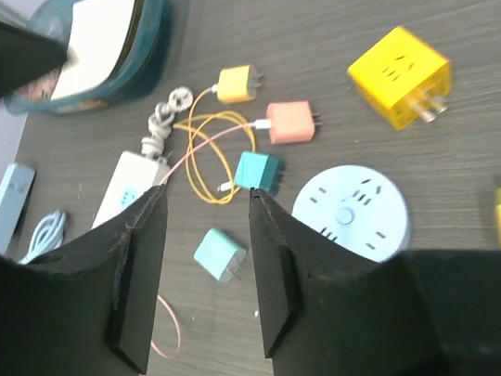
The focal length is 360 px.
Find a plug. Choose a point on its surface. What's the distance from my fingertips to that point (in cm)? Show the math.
Where the fingertips would meet: at (206, 197), depth: about 14.9 cm
Plug: at (239, 82), depth: about 44.9 cm
Forward = object depth - fingertip depth = 44.9 - 14.9 = 30.0 cm
Right of the fingertips: about 3.6 cm
Down from the fingertips: about -10.6 cm
Distance = sqrt(forward^2 + right^2 + down^2) = sqrt(30.0^2 + 3.6^2 + (-10.6)^2) = 32.0 cm
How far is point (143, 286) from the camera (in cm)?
10.0
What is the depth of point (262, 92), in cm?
45.9
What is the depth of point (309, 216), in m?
0.342
